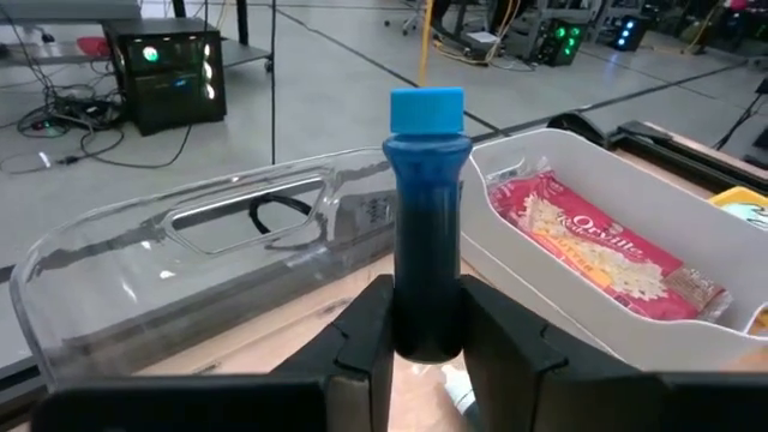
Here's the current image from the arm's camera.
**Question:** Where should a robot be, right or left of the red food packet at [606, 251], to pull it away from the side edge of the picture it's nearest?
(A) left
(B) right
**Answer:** (A)

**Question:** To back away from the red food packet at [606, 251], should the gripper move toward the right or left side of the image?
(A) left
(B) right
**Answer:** (A)

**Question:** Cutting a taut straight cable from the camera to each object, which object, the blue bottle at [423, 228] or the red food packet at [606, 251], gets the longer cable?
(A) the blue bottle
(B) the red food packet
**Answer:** (B)

